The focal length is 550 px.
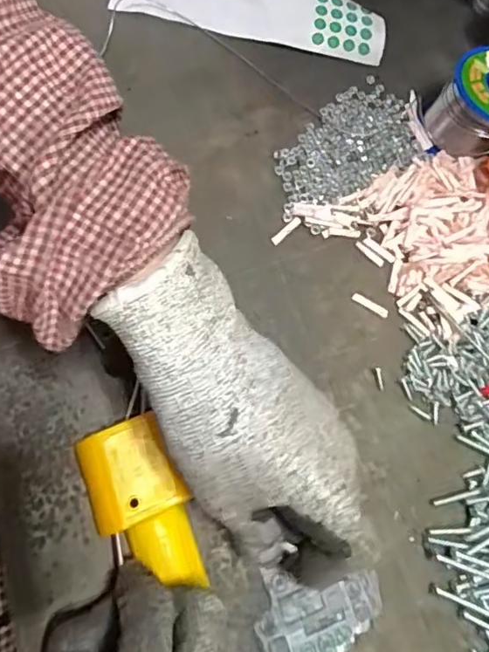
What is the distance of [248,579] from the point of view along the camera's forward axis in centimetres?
33.0

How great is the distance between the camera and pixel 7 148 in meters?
0.193

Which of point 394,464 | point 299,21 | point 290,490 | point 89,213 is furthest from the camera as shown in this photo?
point 299,21

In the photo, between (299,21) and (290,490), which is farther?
(299,21)

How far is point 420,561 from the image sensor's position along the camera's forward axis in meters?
0.351

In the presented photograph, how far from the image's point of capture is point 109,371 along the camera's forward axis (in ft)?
1.077

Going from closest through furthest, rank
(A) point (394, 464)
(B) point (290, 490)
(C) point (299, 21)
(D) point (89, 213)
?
(D) point (89, 213) → (B) point (290, 490) → (A) point (394, 464) → (C) point (299, 21)

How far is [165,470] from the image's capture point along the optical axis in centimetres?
30.8

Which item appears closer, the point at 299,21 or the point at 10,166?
the point at 10,166

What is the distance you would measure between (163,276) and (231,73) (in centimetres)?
25.2

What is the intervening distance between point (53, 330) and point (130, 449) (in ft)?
0.347

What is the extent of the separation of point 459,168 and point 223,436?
27.6 centimetres

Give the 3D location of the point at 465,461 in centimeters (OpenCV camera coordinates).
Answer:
(13.1, 7.2, 36.5)

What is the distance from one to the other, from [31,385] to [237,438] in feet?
0.507

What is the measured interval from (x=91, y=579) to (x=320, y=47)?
38.4 cm

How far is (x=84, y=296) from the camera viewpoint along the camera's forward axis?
19.7 cm

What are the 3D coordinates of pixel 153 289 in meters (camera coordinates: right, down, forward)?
(-0.035, -0.017, 0.208)

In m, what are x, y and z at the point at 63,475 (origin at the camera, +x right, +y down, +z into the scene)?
(-0.100, 0.074, 0.321)

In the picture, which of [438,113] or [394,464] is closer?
[394,464]

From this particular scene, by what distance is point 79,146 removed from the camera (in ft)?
0.660

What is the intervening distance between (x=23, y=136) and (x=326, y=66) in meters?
0.291

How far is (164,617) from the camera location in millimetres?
262

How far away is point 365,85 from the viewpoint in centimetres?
40.5
